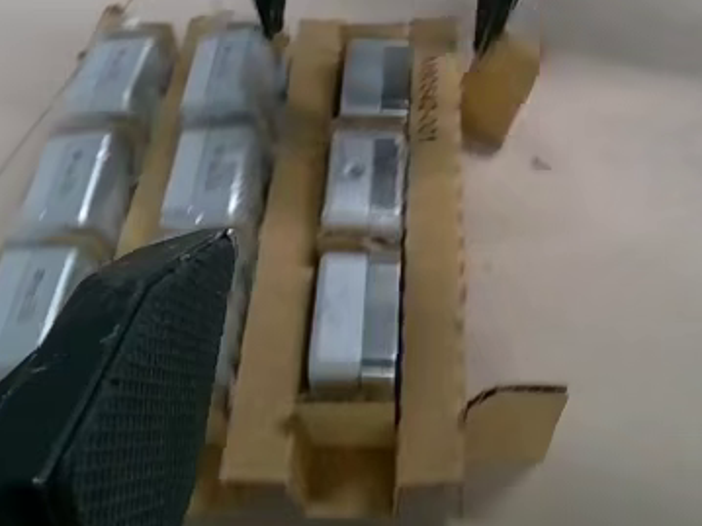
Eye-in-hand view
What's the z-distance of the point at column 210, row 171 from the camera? 24.6 cm.
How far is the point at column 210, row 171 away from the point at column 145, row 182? 2.6 cm.
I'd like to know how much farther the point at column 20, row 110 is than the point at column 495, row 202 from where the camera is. 5.2 cm.
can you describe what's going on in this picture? a dark, textured gripper finger reaches in from the lower left over some open cardboard packaging. the cardboard holds rows of silvery-grey, boxy items, and the ones on the left look wrapped in clear plastic. it all sits on a pale, plain surface and the picture is a bit blurry.
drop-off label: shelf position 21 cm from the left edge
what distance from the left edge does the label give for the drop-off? 21 cm
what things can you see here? cardboard packaging, silvery-grey boxy items, some clear plastic wrap, a dark gripper finger and a pale surface.
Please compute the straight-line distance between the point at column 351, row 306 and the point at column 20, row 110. 20.0 cm.
